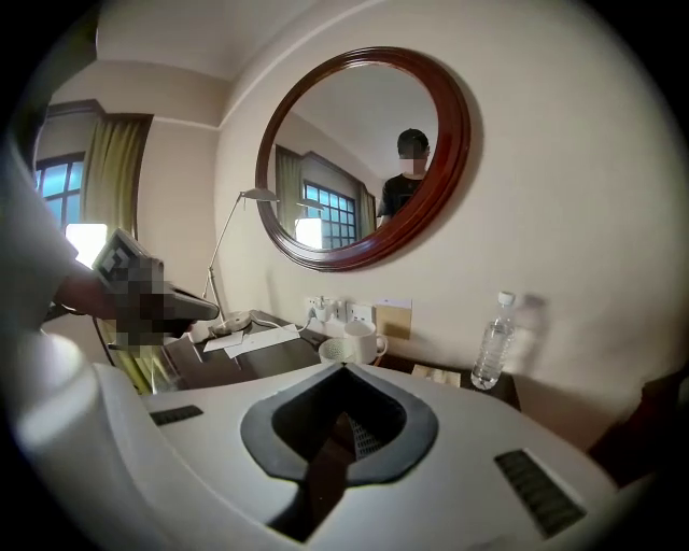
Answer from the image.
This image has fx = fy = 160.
The distance between the lens and the spot at (248, 262) is 81 cm.
Measured point to point, the spot at (248, 262) and the spot at (450, 250) are 92 cm apart.
Out of the spot at (422, 150) and the spot at (313, 149), closest to the camera is the spot at (422, 150).
